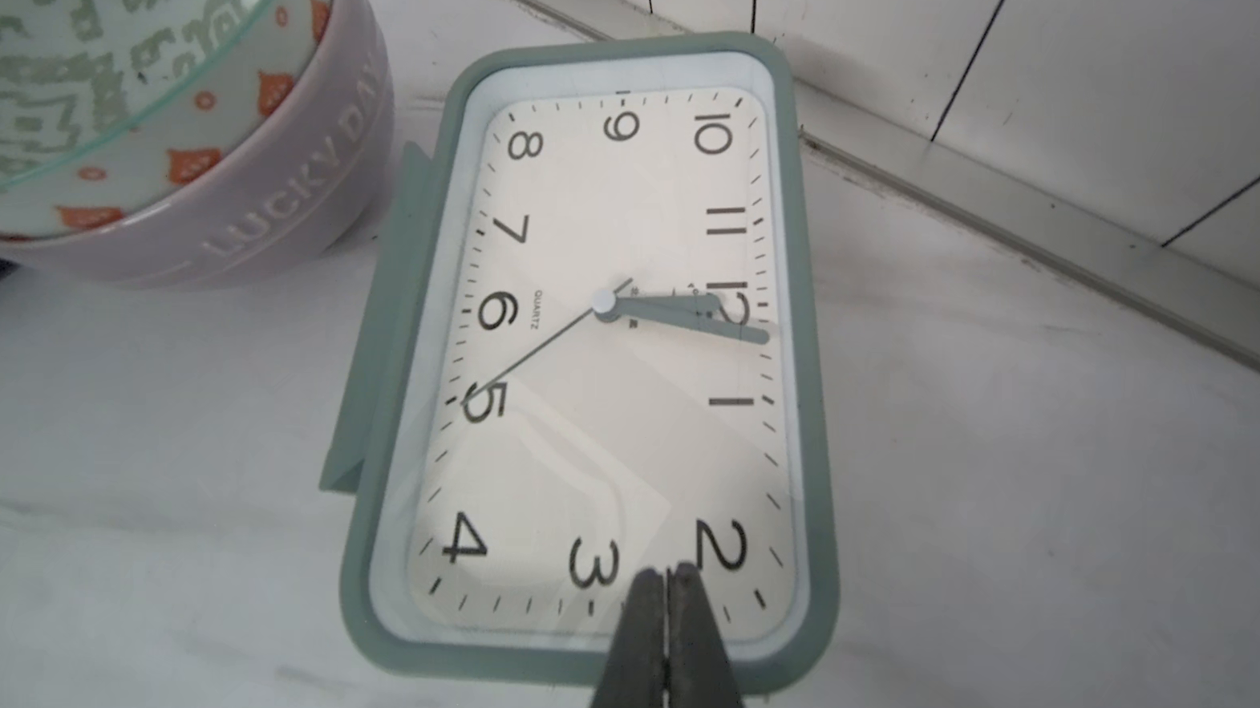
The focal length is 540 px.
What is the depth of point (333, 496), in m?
0.155
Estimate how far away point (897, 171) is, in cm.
19.2
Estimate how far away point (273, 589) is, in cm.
14.6
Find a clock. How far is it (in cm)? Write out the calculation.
Location: (581, 421)
Endpoints: (541, 48), (592, 681)
Apparent size = sqrt((592 - 541)^2 + (681 - 48)^2) = 635 px
True size: about 14.7 cm
Distance from the camera = focal length * true size / apparent size = 540 * 14.7 / 635 = 12.5 cm
